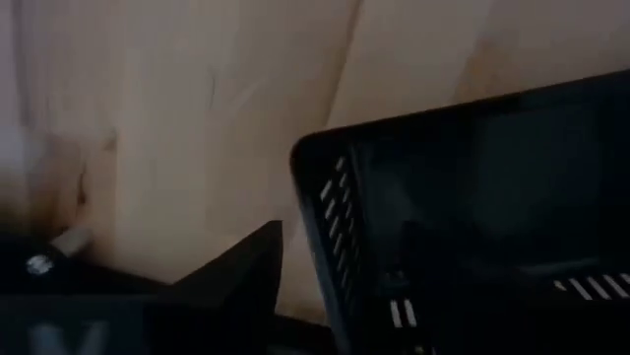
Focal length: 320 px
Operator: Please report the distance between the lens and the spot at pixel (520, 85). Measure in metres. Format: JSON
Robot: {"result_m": 0.142}
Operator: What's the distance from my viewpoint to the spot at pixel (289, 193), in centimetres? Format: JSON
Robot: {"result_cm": 16.4}
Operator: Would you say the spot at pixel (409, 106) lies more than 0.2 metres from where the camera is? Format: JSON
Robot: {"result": false}
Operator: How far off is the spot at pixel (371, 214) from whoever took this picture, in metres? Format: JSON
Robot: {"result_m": 0.166}
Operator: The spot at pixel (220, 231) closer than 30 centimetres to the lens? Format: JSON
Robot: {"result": true}
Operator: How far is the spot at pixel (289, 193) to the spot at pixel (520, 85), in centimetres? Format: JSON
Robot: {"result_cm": 11.9}
